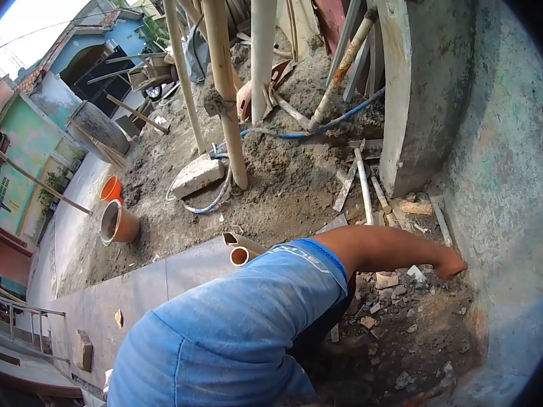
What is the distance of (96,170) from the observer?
117.43 inches

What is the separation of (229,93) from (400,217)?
75.5 cm

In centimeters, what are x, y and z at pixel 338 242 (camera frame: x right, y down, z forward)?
(8.3, 4.8, 24.8)

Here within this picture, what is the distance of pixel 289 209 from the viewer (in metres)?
0.901

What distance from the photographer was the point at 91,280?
44.04 inches

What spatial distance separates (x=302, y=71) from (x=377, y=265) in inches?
41.86

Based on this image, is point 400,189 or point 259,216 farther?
point 259,216

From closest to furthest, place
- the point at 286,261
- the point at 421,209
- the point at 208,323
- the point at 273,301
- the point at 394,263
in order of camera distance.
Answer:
the point at 208,323 < the point at 273,301 < the point at 286,261 < the point at 394,263 < the point at 421,209

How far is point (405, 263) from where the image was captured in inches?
11.04

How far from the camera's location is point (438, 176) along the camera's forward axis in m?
0.593

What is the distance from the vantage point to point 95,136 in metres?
1.762

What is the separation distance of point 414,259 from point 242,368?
0.318m

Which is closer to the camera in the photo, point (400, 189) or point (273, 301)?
point (273, 301)

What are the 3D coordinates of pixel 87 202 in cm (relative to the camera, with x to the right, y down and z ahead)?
(-272.6, -2.5, 219.5)

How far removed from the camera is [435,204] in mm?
613

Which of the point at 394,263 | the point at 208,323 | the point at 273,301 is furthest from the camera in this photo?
the point at 394,263

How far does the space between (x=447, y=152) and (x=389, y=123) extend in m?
0.244

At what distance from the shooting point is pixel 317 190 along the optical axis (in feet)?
2.853

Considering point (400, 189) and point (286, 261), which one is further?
point (400, 189)

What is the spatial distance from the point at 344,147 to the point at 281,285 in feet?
2.729

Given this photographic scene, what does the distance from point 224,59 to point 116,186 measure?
1605mm

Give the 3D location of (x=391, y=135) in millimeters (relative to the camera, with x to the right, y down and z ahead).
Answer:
(372, -211, 544)

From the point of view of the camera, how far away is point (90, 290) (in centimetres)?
103.9
